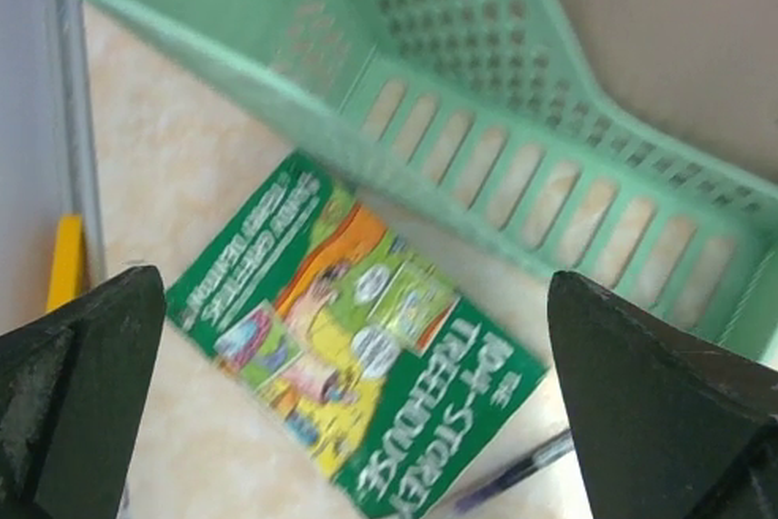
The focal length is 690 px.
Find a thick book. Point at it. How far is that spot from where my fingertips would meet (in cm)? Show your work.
Where the fingertips would meet: at (349, 290), depth ≈ 14.9 cm
Thick book: at (317, 310), depth ≈ 40.0 cm
Ahead = object depth − fingertip depth = 40.0 − 14.9 = 25.1 cm
Right of the fingertips ≈ -1.9 cm
Down from the fingertips ≈ 4.5 cm
Distance = √(ahead² + right² + down²) = √(25.1² + (-1.9)² + 4.5²) = 25.6 cm
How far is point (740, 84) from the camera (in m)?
0.273
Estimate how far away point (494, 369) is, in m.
0.381
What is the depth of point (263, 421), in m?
0.434
